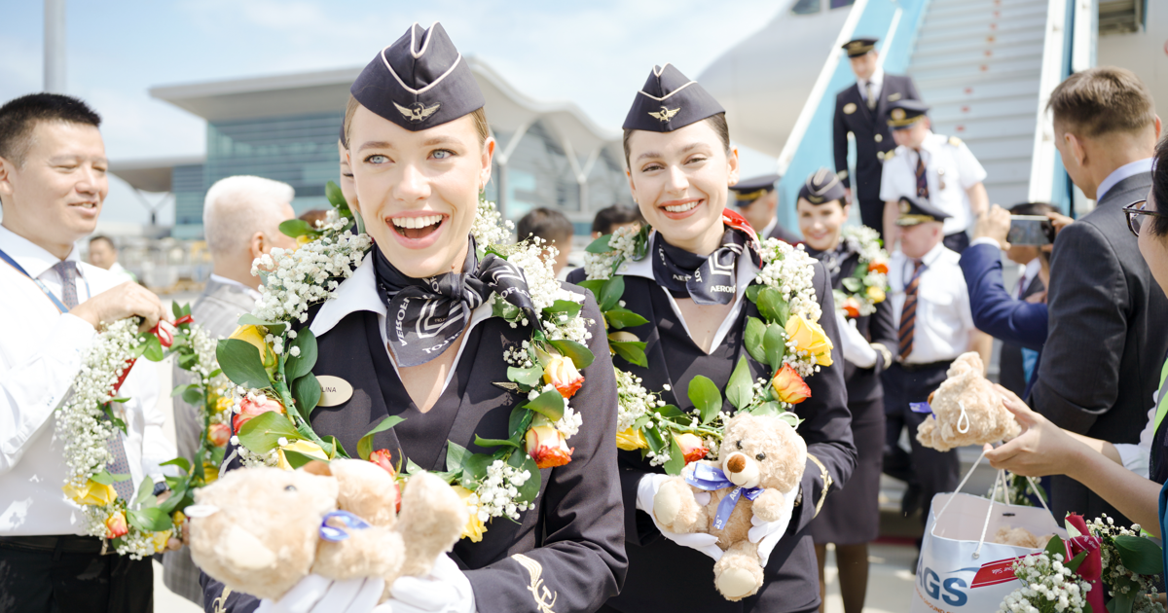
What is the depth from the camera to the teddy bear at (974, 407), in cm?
200.6
